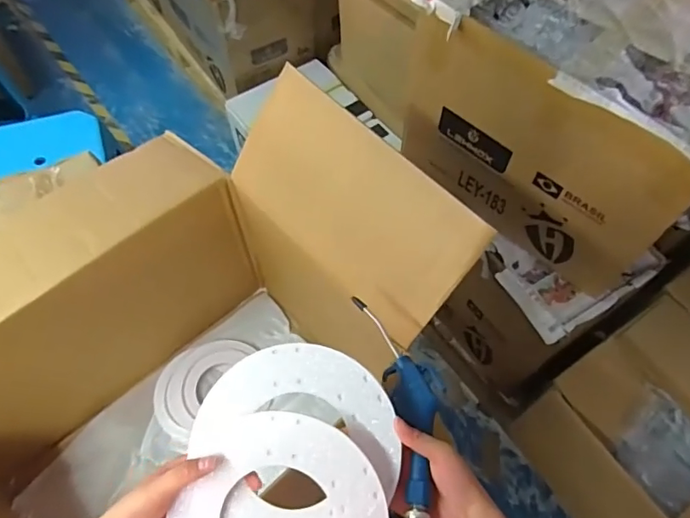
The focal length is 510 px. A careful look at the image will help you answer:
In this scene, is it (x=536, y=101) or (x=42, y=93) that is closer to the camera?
(x=536, y=101)

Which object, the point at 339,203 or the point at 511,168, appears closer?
the point at 339,203

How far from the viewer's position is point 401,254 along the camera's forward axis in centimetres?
64.5

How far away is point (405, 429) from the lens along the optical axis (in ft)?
1.56

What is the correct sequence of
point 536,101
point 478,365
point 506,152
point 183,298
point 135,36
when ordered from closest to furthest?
point 536,101
point 506,152
point 183,298
point 478,365
point 135,36

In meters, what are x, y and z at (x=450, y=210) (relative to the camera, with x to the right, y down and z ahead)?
(0.128, -0.058, 0.612)

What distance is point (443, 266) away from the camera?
2.059 feet

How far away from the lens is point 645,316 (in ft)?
3.73

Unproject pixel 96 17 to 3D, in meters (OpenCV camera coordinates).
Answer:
(-1.047, -1.023, 2.236)

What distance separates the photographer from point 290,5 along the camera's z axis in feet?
5.31

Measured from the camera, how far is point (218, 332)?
1.11 m

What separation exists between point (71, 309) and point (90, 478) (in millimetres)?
351

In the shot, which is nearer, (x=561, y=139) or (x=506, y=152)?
(x=561, y=139)

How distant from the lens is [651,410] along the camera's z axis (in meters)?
1.05

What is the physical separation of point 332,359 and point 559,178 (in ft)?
1.89

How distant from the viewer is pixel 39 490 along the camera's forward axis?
939 millimetres

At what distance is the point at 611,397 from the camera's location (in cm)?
107.9

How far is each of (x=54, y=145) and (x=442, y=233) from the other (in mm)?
1072

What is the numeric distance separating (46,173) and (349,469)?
0.90 meters

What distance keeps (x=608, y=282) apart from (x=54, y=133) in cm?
130.3

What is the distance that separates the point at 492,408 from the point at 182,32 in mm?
1703

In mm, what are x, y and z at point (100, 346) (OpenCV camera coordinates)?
(-445, 161, 957)

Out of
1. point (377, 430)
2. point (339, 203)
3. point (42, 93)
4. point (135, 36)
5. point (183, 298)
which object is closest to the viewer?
point (377, 430)
